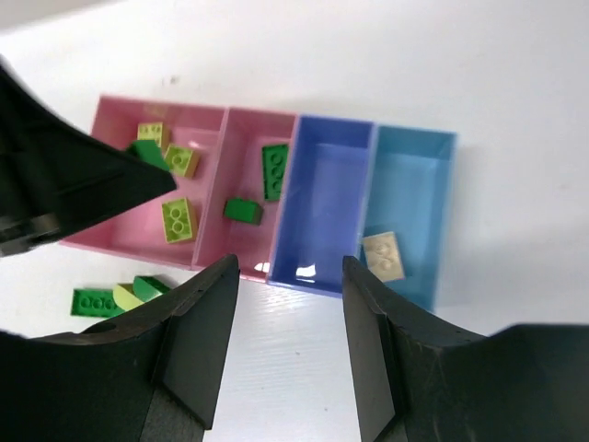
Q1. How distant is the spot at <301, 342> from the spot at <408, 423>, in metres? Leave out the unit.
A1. 0.34

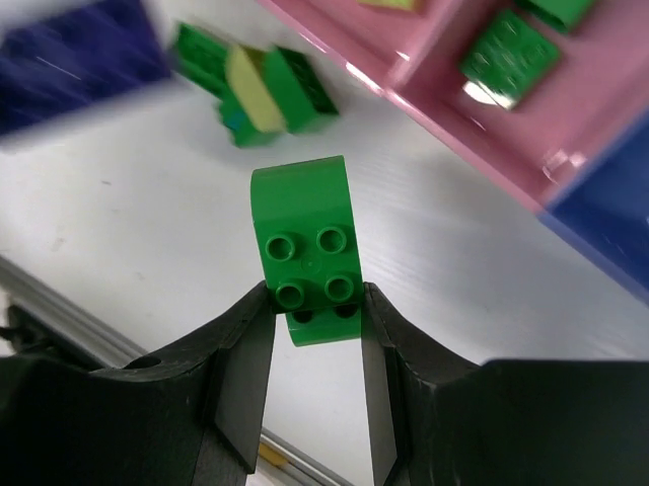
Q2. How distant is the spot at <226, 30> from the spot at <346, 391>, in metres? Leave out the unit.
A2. 0.27

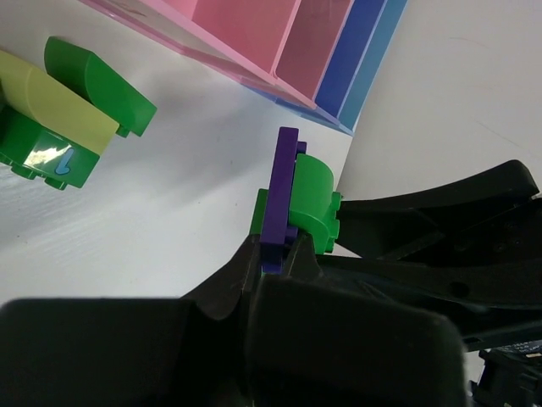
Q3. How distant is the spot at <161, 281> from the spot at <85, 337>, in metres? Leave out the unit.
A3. 0.30

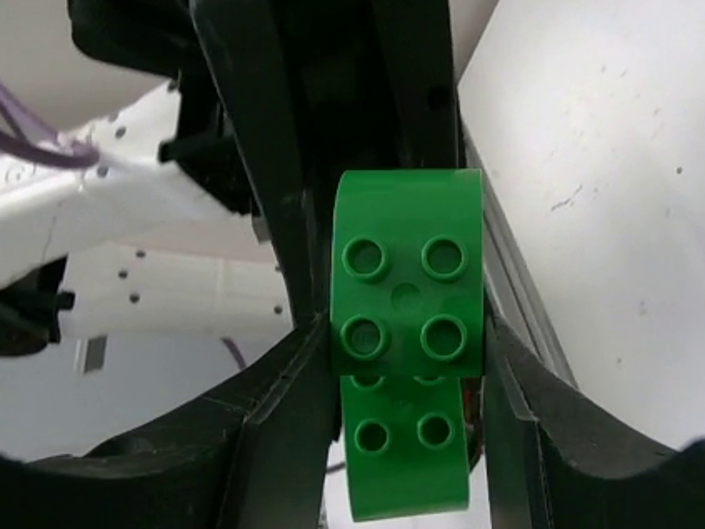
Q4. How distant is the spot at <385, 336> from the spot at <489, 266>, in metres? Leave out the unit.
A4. 0.48

